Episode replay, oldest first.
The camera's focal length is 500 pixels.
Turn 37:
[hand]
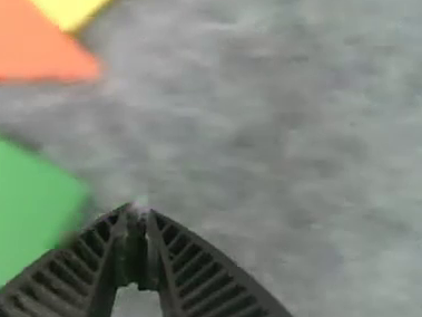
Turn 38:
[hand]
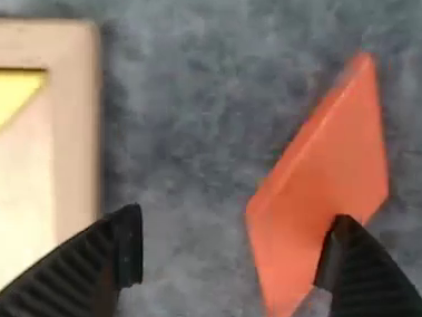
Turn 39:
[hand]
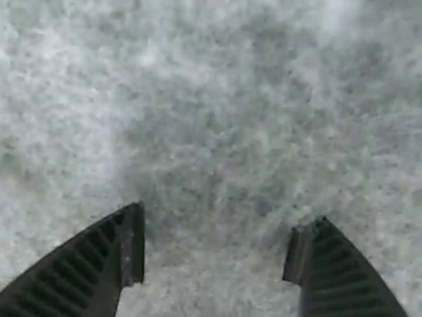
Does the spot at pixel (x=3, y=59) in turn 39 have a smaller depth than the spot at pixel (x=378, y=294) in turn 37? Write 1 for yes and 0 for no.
1
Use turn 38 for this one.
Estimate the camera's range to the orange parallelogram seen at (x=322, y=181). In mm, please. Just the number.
120
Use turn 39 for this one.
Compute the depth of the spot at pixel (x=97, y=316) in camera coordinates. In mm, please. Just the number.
95
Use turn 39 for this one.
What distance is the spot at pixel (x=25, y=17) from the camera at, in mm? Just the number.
99
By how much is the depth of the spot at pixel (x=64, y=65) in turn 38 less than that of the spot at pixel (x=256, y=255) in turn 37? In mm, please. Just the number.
51
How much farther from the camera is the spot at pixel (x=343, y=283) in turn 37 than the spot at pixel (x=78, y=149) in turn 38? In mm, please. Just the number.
52
